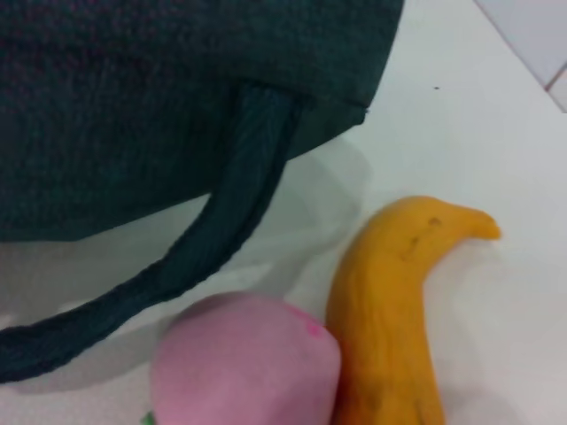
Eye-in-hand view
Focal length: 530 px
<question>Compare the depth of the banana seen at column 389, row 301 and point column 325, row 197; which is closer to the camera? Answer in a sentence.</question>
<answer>Depth-wise, of the banana seen at column 389, row 301 and point column 325, row 197, the nearer is the banana seen at column 389, row 301.</answer>
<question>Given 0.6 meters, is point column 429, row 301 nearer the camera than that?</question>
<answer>Yep</answer>
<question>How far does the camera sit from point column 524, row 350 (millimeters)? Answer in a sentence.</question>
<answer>The distance between the lens and point column 524, row 350 is 247 millimeters.</answer>
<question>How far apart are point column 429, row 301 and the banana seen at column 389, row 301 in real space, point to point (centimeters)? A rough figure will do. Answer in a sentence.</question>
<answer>The straight-line distance between point column 429, row 301 and the banana seen at column 389, row 301 is 5 centimeters.</answer>
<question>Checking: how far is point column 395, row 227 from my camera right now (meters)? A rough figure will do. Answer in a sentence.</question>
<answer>The distance between the lens and point column 395, row 227 is 0.23 meters.</answer>
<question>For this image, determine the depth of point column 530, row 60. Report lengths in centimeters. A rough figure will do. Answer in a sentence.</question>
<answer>The distance from the camera to point column 530, row 60 is 37 centimeters.</answer>
